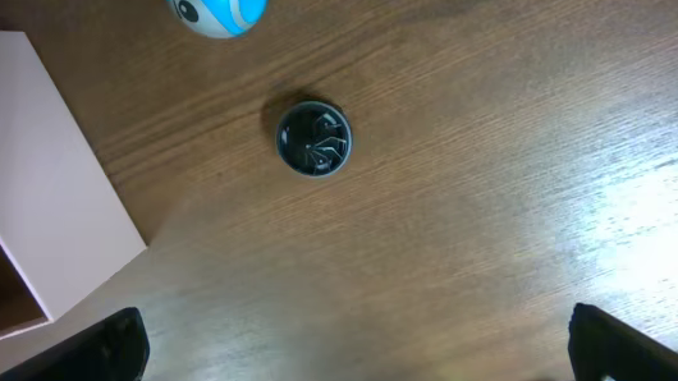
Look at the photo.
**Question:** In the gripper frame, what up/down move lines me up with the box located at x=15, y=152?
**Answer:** Down by 2.2 cm

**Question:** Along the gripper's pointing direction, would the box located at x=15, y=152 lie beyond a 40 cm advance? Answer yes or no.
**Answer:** No

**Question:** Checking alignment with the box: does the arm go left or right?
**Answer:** Left

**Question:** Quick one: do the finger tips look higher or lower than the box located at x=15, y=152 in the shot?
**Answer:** Lower

